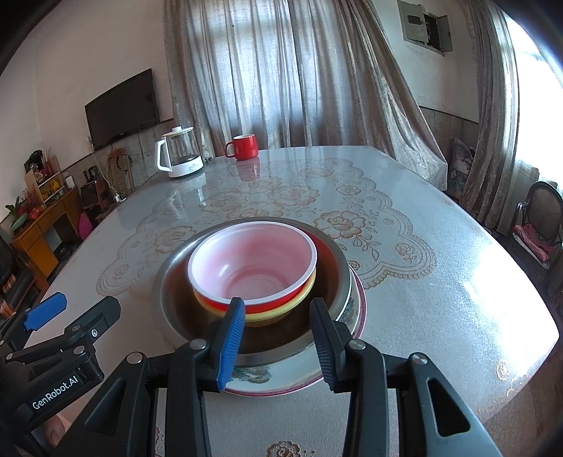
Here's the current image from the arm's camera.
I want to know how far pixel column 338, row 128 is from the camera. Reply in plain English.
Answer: About 61.9 inches.
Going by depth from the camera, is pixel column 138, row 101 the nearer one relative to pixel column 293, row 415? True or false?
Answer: False
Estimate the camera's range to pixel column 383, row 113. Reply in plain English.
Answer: The camera is 52.8 inches from pixel column 383, row 113.
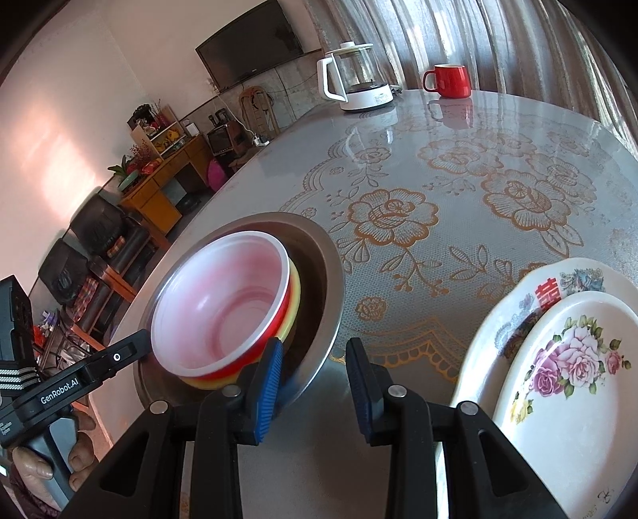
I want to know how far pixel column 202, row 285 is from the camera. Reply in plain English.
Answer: About 7.4 inches.
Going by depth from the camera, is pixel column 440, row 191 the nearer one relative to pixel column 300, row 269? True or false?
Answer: False
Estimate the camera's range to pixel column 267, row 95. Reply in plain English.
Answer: The camera is 66.3 inches from pixel column 267, row 95.
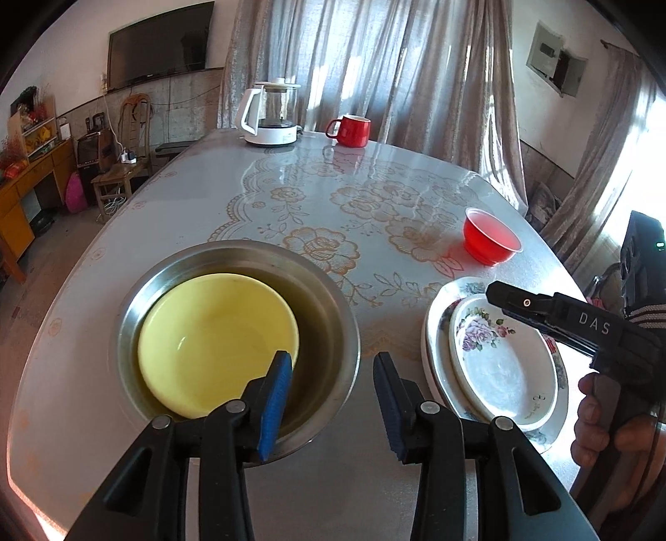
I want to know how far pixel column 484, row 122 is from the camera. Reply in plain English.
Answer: About 49.1 inches.
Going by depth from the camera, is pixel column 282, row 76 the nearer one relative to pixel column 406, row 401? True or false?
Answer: False
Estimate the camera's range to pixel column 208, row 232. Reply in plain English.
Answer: The camera is 11.6 inches from pixel column 208, row 232.
